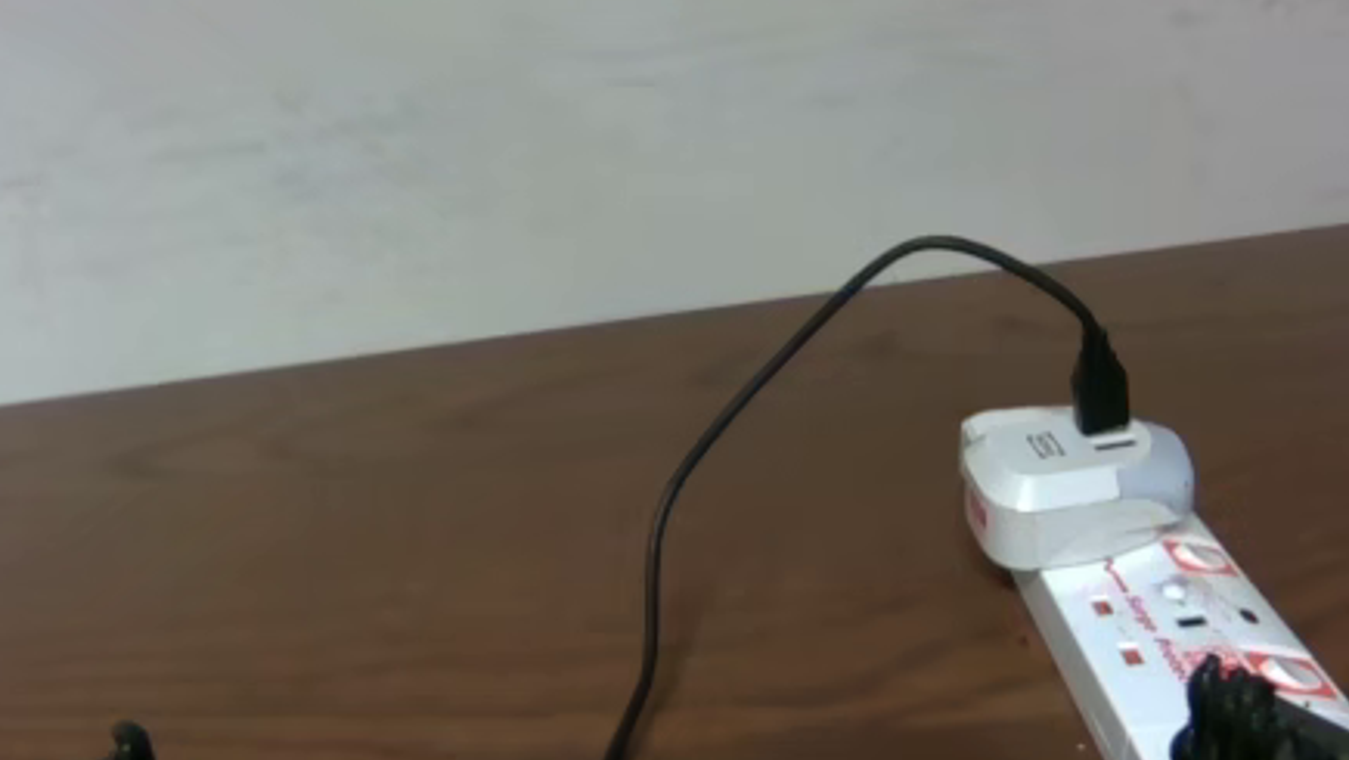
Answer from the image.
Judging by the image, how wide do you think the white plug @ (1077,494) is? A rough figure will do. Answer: 2 in
